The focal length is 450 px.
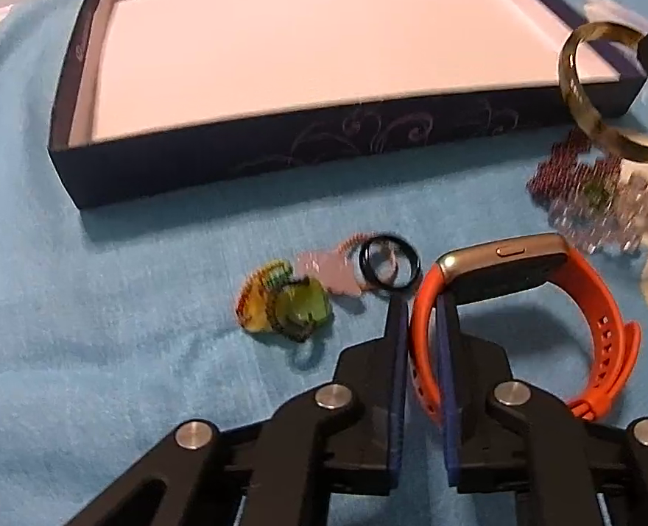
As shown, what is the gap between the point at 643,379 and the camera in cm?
13.8

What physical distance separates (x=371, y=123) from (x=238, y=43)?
10.4 centimetres

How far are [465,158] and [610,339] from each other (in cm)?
10.3

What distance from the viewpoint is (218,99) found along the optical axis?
19.6 centimetres

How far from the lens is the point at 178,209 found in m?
0.165

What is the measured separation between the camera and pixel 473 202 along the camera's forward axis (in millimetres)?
177

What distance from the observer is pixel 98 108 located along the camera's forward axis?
0.617 feet

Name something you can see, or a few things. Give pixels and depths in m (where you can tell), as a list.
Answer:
- green-yellow trinket (285, 305): 0.138 m
- small dark ring (389, 261)
- blue floral bedspread (8, 343)
- orange-strapped watch (516, 305)
- shallow dark-blue box (281, 151): 0.169 m

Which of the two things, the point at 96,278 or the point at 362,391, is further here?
the point at 96,278

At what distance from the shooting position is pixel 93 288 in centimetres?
14.5

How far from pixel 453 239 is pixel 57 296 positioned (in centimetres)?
14.8

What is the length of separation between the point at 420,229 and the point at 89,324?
0.412 feet

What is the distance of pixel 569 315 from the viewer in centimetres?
15.2

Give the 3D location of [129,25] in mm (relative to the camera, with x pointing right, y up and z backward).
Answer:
(-122, 131, -225)

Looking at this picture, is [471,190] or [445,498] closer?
[445,498]

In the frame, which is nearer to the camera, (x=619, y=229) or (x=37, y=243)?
(x=37, y=243)

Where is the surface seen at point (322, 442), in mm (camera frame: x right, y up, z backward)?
(-2, -32, -77)

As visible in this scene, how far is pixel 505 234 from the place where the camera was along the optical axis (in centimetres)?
17.0
